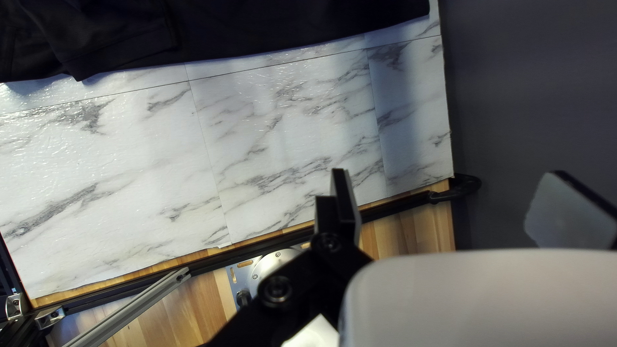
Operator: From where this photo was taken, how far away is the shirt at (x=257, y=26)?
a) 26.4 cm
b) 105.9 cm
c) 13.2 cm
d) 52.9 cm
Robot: d
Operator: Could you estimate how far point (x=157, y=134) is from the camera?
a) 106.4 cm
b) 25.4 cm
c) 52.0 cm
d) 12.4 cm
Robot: c
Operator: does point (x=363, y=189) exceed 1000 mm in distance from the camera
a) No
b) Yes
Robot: a
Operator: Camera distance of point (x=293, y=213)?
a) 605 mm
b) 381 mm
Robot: a
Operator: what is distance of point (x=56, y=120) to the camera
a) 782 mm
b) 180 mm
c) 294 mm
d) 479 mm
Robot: d
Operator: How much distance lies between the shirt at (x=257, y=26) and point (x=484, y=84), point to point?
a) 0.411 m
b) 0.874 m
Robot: a
